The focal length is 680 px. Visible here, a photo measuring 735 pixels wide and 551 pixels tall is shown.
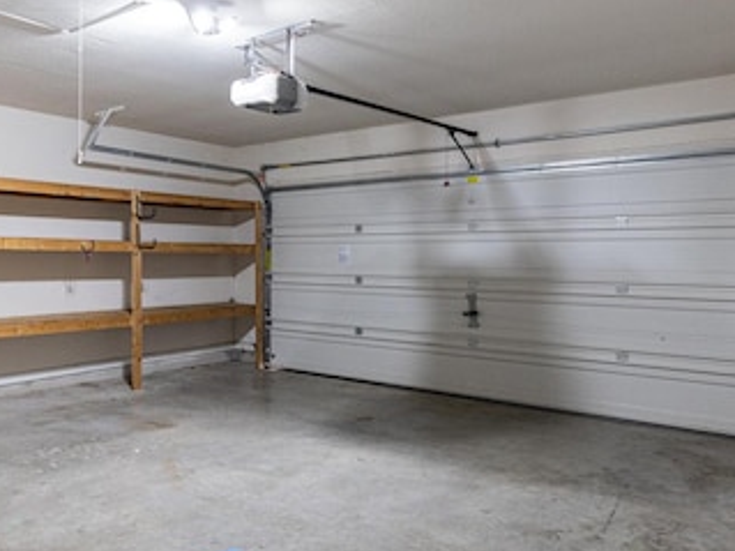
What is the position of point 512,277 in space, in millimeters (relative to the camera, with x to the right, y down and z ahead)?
(1100, 10, 5844)

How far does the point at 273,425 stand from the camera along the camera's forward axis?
185 inches

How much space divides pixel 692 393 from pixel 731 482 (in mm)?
1292

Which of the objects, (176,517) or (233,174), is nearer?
(176,517)

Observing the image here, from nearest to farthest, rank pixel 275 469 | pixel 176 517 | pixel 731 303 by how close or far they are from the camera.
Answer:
pixel 176 517 → pixel 275 469 → pixel 731 303

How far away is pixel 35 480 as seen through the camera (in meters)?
3.26

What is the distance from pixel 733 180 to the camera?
16.7 feet

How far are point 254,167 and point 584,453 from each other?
4.36 m

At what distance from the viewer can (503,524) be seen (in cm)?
314

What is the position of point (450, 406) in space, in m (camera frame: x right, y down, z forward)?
(0.59, 1.02, 5.64)

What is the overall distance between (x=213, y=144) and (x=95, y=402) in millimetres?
3171

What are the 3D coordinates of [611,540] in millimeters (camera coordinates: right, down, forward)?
(943, 1067, 3067)

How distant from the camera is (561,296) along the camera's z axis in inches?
223

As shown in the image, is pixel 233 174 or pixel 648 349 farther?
pixel 233 174

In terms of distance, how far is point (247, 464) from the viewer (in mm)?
3775

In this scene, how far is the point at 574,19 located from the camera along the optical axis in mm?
3782

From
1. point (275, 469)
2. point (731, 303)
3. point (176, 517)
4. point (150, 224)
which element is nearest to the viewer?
point (176, 517)

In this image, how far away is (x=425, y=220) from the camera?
245 inches

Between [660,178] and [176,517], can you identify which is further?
[660,178]

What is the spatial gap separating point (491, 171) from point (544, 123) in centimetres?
54

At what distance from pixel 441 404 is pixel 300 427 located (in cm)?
143

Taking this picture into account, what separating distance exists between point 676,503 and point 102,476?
2786 mm

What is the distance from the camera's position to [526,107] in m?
5.77
